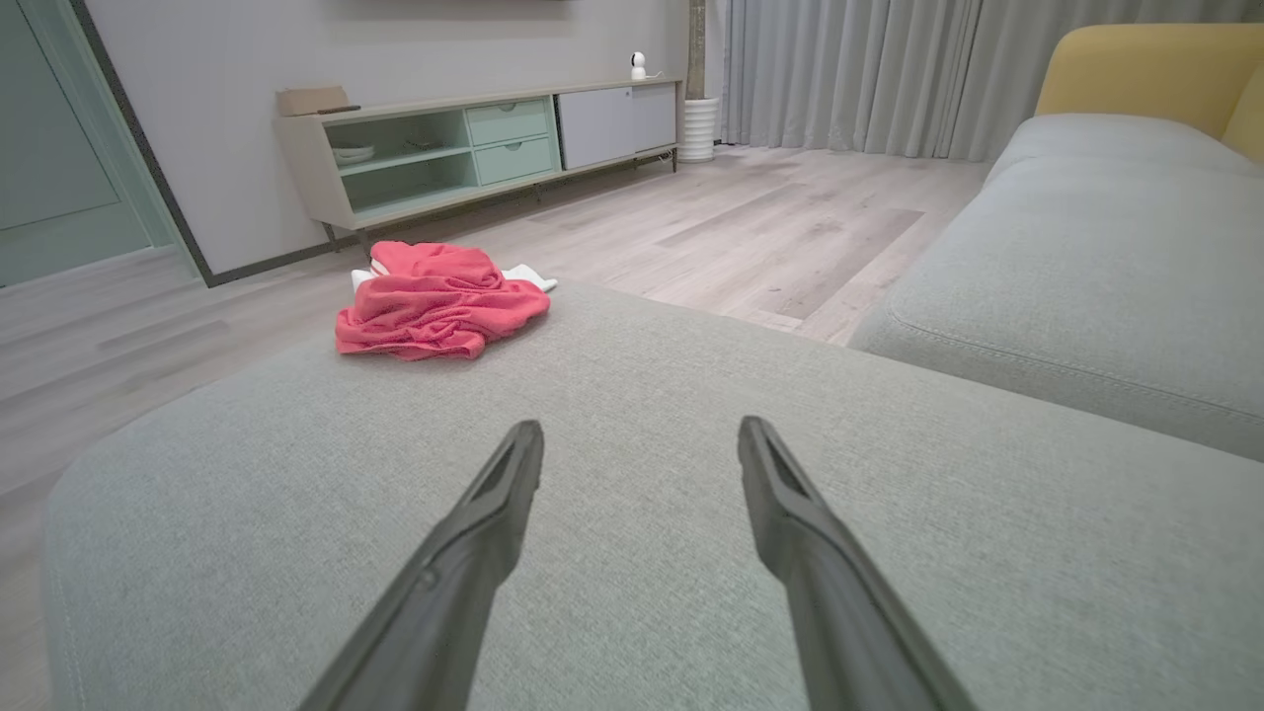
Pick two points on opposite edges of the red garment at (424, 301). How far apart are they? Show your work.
True size: about 15.8 cm
Edges: (354, 299), (548, 306)
Size in pixels = sqrt((548 - 354)^2 + (306 - 299)^2) = 194 px
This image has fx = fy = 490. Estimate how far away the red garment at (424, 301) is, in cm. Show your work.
Distance = focal length * true size / size in pixels = 490 * 15.8 / 194 = 39.9 cm
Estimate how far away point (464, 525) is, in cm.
7.8
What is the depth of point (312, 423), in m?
0.339
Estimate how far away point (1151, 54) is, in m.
1.669
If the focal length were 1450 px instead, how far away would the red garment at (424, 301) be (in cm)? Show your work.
Distance = focal length * true size / size in pixels = 1450 * 15.8 / 194 = 118.1 cm
